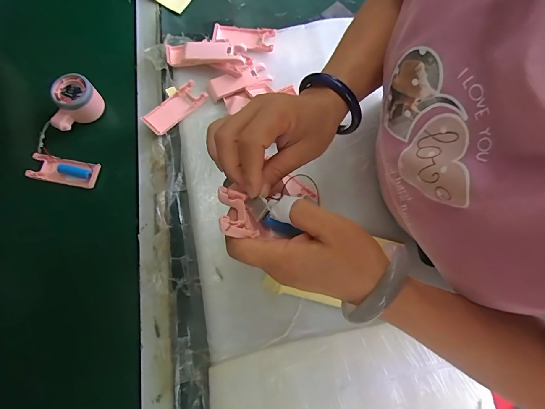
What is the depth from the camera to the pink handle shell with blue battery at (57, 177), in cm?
50.3
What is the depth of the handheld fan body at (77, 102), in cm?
51.2
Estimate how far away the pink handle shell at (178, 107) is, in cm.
51.9
